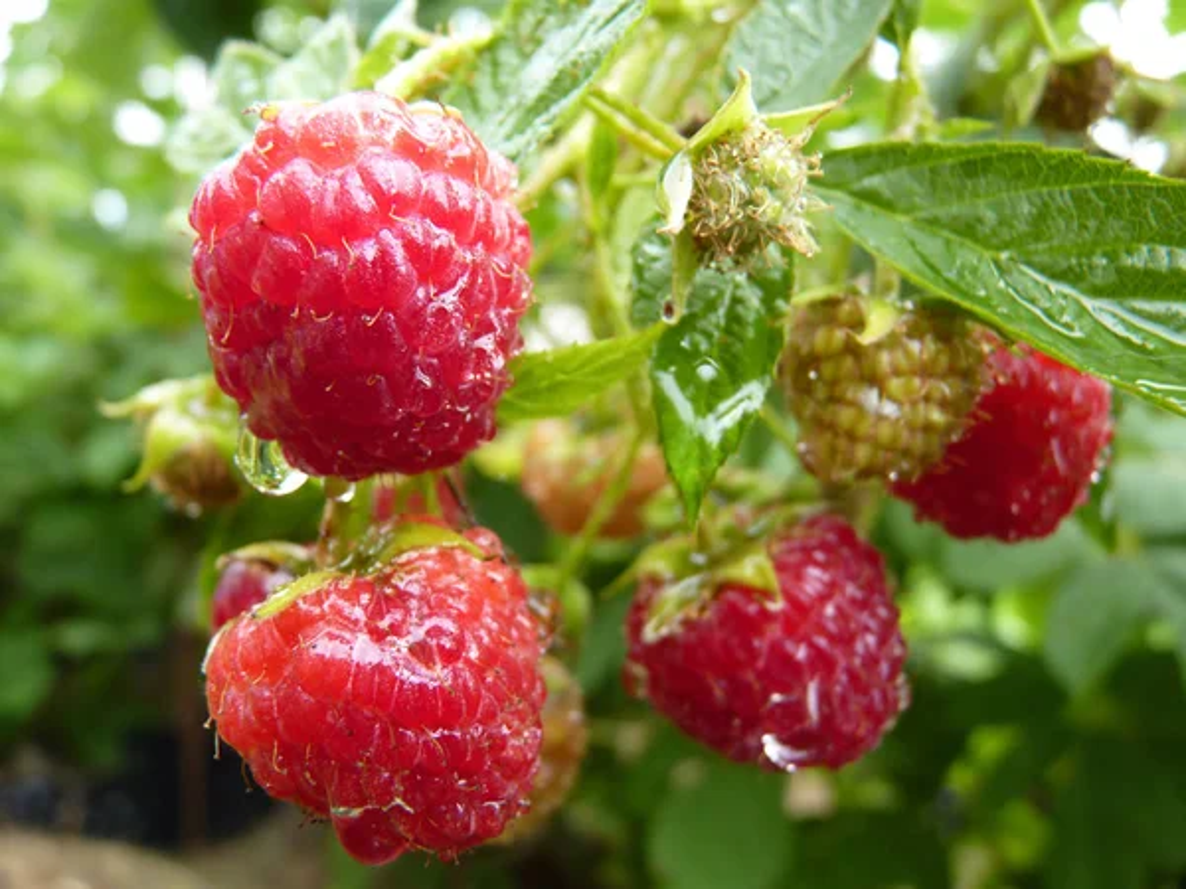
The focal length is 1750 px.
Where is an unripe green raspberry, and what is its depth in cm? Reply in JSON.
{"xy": [878, 388], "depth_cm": 11.1}
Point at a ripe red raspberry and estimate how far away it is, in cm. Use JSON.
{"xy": [364, 283], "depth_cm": 9.6}
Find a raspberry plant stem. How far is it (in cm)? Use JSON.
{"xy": [599, 512], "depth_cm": 13.3}
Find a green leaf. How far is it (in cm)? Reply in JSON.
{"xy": [716, 370], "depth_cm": 10.5}
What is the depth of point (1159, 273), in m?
0.102
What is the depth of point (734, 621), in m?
0.121
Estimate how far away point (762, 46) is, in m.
0.116
